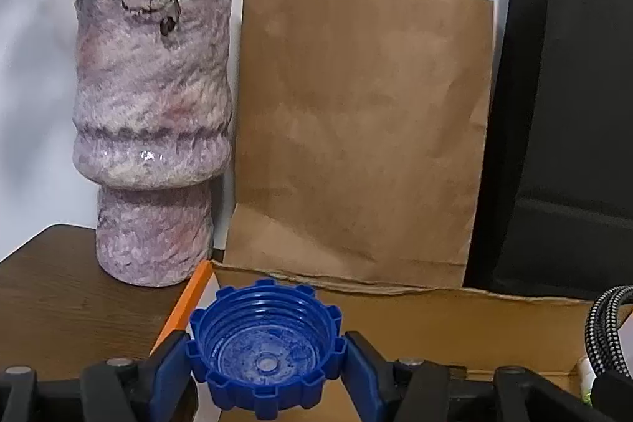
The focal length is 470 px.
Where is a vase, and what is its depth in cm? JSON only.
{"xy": [153, 96], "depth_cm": 31.0}
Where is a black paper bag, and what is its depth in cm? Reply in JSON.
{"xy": [628, 124], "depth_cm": 25.3}
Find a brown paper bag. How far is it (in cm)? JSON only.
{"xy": [364, 82], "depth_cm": 33.5}
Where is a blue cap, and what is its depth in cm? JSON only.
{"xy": [268, 344], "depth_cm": 15.6}
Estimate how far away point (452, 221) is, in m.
0.347
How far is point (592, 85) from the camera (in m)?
0.252
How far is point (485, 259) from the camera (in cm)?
33.7
